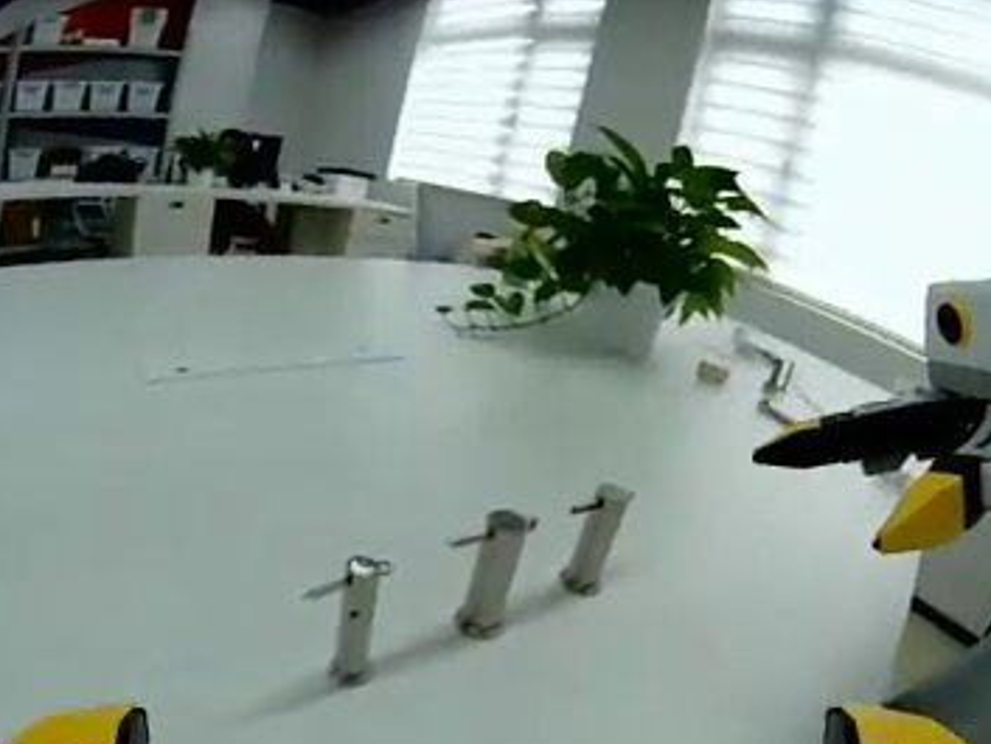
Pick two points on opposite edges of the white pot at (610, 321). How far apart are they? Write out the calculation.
Actual size ≈ 13.3 cm
Opposite edges: (577, 307), (657, 326)
Size in the image = √((657 − 577)² + (326 − 307)²) = 82 px
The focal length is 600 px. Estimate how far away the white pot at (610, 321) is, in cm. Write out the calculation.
Distance = focal length × actual size ÷ size in the image = 600 × 13.3 ÷ 82 = 97.3 cm
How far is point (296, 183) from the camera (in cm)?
347.8
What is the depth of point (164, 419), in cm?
41.6
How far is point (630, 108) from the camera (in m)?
2.570
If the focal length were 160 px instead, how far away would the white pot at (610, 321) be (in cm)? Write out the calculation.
Distance = focal length × actual size ÷ size in the image = 160 × 13.3 ÷ 82 = 26.0 cm
